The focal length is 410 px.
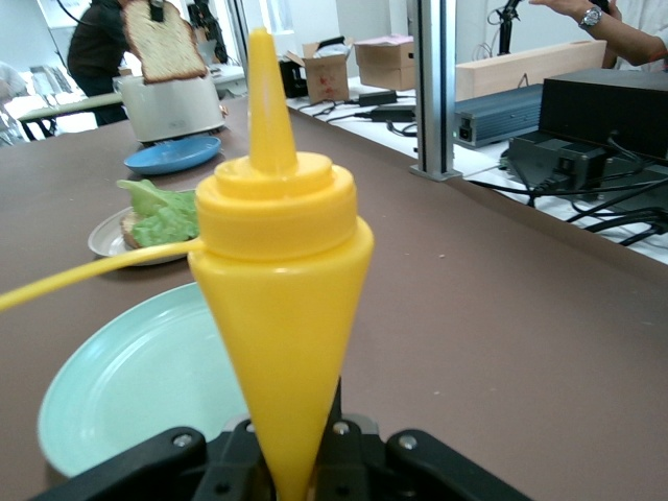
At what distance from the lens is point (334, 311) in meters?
0.089

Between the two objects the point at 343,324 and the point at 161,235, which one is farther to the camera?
the point at 161,235

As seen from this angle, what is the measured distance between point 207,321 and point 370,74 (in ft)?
4.187

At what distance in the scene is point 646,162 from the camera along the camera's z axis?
42.1 centimetres

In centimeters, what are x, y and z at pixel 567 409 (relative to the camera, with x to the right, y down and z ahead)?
(14.2, 9.7, 24.7)

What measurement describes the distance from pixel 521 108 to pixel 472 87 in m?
0.257

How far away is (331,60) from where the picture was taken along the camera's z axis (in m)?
1.227

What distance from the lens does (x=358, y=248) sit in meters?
0.088

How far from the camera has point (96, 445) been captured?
25.6 cm

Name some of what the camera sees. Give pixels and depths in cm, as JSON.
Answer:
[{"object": "bottle", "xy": [280, 271], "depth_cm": 8.0}, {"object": "mint-green plate", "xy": [135, 385], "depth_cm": 30.4}]

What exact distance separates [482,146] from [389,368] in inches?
21.54

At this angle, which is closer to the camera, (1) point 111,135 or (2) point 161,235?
(2) point 161,235

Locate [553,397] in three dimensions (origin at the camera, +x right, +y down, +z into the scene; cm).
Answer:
(13.8, 9.2, 25.5)

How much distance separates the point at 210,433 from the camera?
0.258 metres

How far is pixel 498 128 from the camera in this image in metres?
0.709

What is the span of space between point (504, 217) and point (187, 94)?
33.75 inches

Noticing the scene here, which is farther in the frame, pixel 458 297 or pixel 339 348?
pixel 458 297

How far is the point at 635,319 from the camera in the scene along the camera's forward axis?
0.302 m
